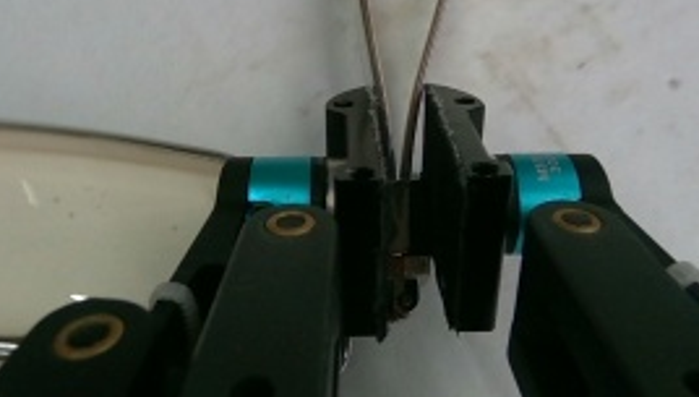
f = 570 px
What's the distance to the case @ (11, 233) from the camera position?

Around 0.105 m.

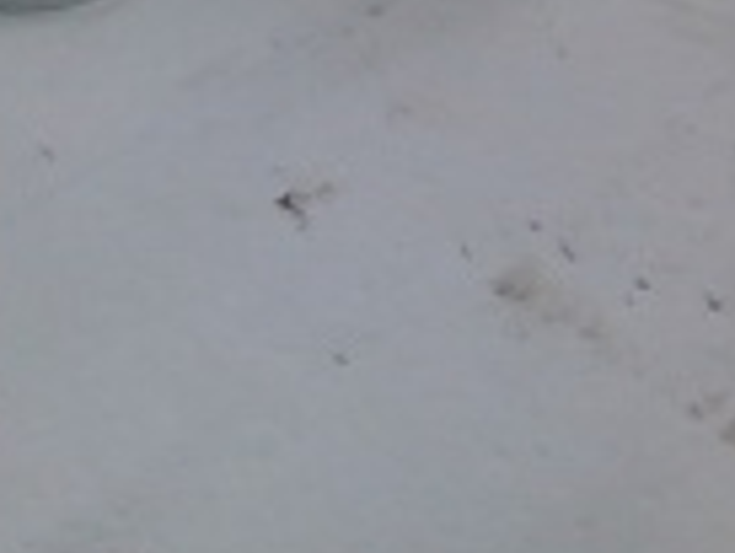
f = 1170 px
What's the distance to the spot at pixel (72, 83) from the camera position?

Around 0.279 m.

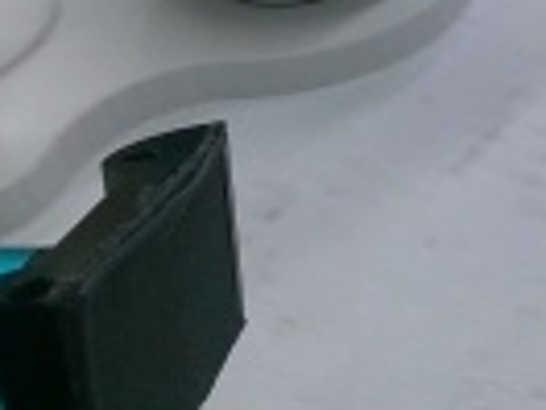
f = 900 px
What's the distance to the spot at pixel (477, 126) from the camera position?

Around 0.292 m.

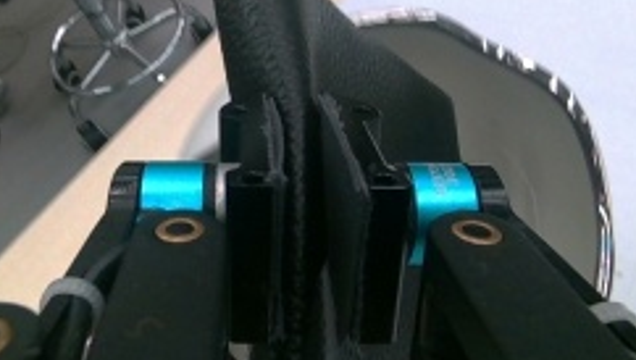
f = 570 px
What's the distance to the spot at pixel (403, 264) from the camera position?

Around 0.088 m.

